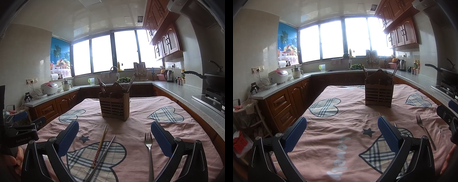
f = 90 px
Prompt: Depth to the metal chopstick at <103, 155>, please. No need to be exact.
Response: 21 cm

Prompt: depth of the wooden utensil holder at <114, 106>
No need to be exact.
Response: 42 cm

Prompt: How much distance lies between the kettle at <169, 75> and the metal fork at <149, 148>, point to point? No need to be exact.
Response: 152 cm

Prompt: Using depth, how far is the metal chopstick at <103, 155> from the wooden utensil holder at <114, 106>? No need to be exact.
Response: 25 cm

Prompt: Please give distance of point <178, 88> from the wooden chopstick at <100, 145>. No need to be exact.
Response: 95 cm

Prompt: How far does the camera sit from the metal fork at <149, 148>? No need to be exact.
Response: 22 cm

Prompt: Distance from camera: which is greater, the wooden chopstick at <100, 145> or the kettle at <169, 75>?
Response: the kettle

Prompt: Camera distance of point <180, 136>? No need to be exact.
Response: 21 cm

